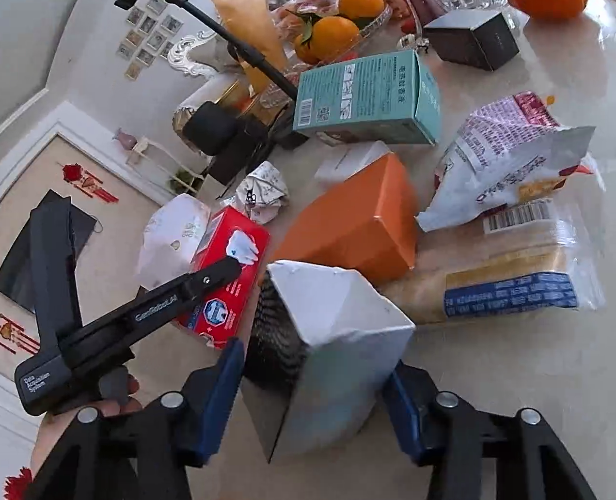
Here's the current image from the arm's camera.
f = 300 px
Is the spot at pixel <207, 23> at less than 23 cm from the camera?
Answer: No.
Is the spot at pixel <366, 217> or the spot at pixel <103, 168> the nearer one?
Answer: The spot at pixel <366, 217>.
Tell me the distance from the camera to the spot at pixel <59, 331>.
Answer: 10.3 cm.
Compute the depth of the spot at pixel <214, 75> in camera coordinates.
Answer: 166.4 cm.
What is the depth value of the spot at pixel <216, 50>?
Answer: 156.4 cm.
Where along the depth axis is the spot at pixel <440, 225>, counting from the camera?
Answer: 9.8 cm.
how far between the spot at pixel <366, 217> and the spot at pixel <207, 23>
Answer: 36.5 cm.
